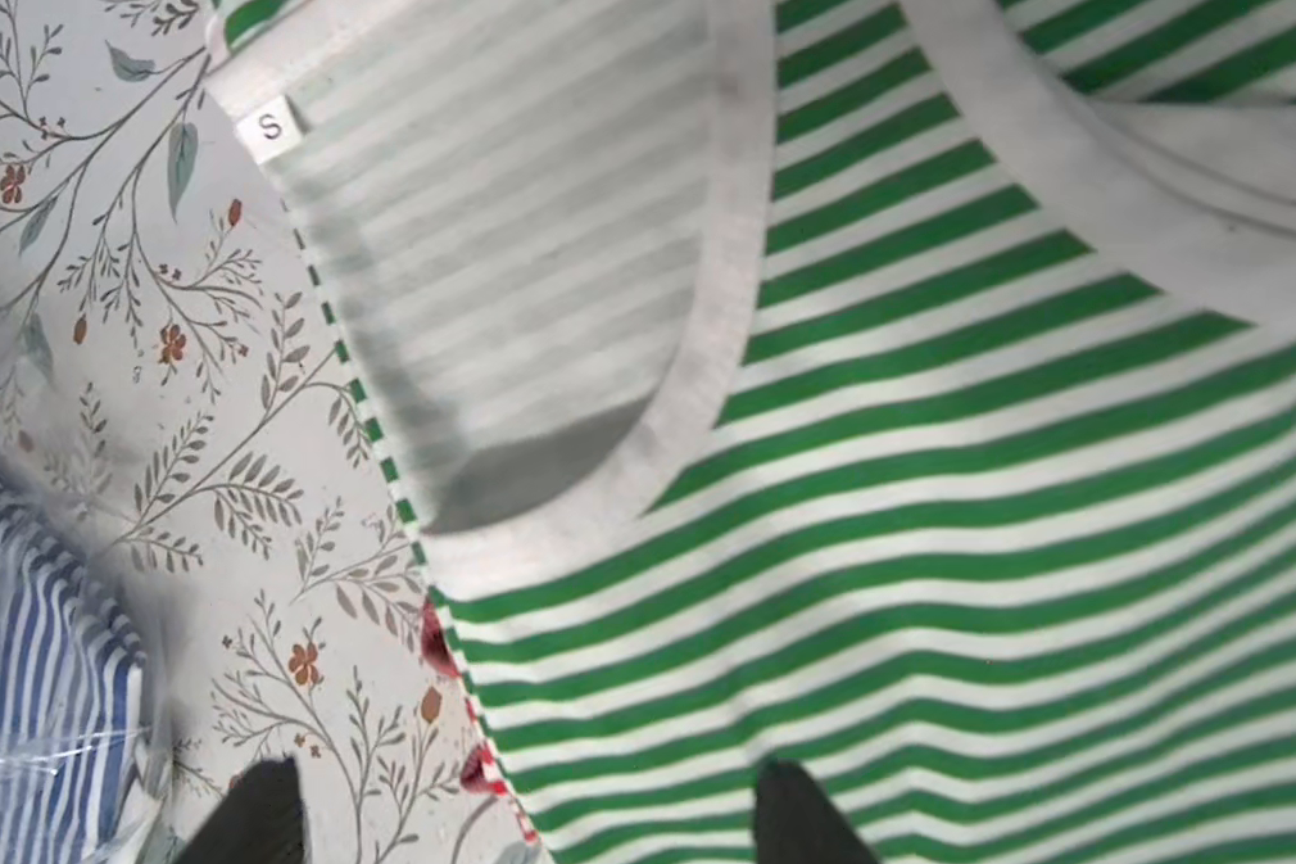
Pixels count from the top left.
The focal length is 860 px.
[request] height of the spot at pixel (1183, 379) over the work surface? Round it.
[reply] around 6 cm
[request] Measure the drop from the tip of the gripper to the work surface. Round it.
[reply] around 14 cm
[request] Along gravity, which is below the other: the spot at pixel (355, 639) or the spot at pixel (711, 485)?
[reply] the spot at pixel (355, 639)
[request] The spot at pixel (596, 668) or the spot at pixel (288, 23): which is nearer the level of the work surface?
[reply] the spot at pixel (596, 668)
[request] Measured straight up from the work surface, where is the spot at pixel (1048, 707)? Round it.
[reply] around 4 cm
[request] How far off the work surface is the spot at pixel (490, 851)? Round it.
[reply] around 0 cm
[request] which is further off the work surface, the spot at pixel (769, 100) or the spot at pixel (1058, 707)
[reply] the spot at pixel (769, 100)
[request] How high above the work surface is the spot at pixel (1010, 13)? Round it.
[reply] around 6 cm
